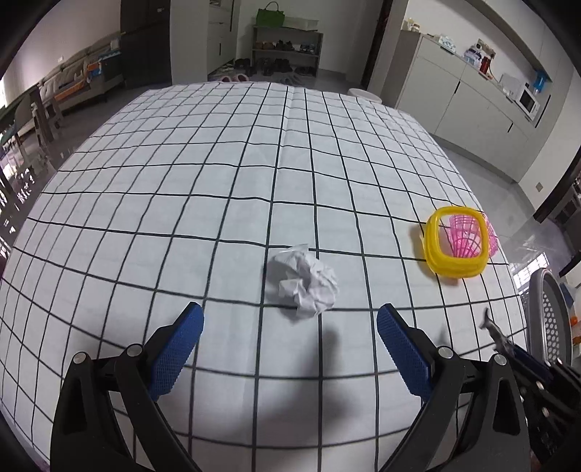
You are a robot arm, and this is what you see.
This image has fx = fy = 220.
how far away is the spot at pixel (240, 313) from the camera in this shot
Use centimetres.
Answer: It's 14 centimetres away.
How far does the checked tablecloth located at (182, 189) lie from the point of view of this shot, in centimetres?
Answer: 19 centimetres or so.
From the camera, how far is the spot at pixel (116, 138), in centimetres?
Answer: 24 centimetres or so.
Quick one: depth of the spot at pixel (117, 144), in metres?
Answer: Around 0.23 metres.
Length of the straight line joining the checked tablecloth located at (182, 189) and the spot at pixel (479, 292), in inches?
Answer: Close to 13 inches.
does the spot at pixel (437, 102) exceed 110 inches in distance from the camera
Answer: No.
